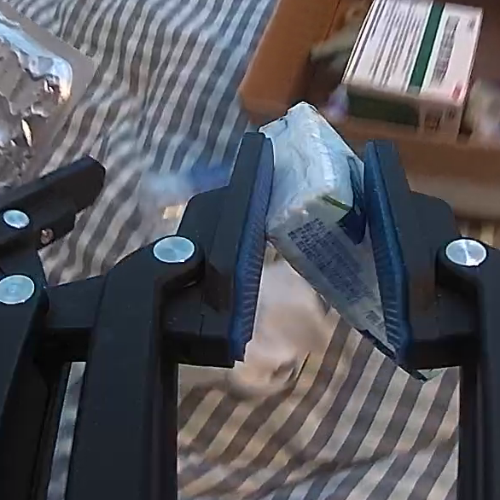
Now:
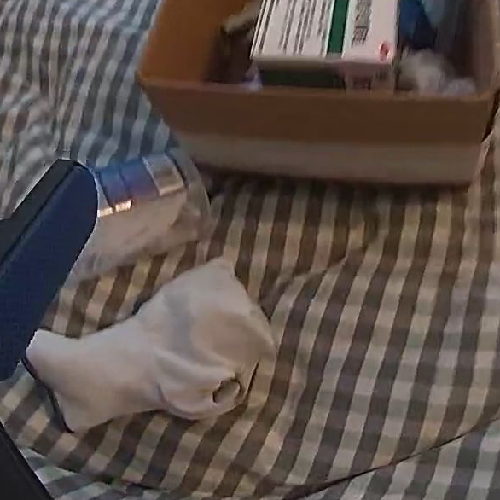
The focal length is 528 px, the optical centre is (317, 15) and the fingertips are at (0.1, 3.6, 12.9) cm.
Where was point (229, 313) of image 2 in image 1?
[296, 306]
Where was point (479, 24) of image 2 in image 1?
out of view
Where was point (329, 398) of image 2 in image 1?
[367, 388]
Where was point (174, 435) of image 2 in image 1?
[228, 407]
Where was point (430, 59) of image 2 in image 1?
[494, 105]
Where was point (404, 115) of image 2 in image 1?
[463, 154]
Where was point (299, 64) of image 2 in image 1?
[383, 94]
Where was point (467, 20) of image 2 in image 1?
out of view
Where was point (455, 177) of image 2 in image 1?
[499, 212]
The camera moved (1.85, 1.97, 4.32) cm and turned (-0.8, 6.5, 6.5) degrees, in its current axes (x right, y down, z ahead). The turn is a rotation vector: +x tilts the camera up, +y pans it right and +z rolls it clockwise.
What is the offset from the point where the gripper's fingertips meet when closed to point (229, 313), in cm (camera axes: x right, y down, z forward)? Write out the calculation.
Same point in image 1: (296, 306)
Lens distortion: too large to triangulate
Depth ≈ 21.5 cm
Right of the camera ≈ -4.1 cm
Down from the camera ≈ 13.9 cm
From the fingertips = (right, down, depth) - fingertips = (-4.1, 13.9, 21.5) - (0.1, 3.6, 12.9) = (-4.2, 10.3, 8.6) cm
Would the fingertips close on that exact spot? no
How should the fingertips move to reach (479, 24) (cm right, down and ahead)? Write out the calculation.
Same point in image 1: out of view, so can't triangulate
Depth ≈ 29.3 cm
Right of the camera ≈ 9.3 cm
Down from the camera ≈ 0.5 cm
From the fingertips = (right, down, depth) - fingertips = (9.3, 0.5, 29.3) - (0.1, 3.6, 12.9) = (9.2, -3.1, 16.4) cm
Would the fingertips close on that exact spot? no
